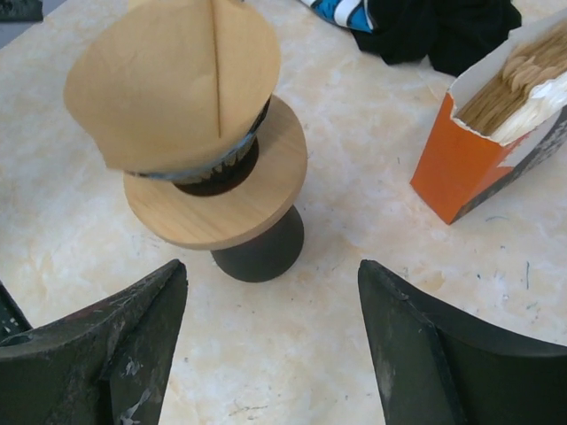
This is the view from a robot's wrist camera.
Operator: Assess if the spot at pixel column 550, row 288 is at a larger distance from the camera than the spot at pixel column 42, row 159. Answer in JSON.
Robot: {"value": false}
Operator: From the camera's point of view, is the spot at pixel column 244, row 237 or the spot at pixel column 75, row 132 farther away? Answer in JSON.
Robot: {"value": "spot at pixel column 75, row 132"}
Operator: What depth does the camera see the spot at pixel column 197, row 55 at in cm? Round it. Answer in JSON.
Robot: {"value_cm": 21}
